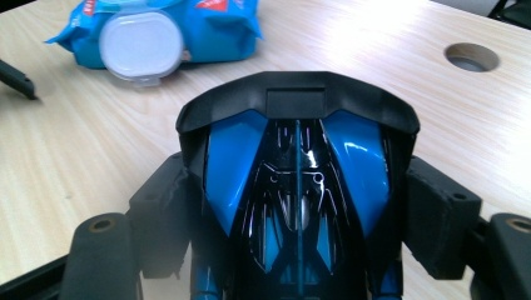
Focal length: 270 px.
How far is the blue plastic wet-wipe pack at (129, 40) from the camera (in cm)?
28.7
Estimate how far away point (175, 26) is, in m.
0.255
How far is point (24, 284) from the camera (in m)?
0.055
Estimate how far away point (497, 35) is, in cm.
29.0
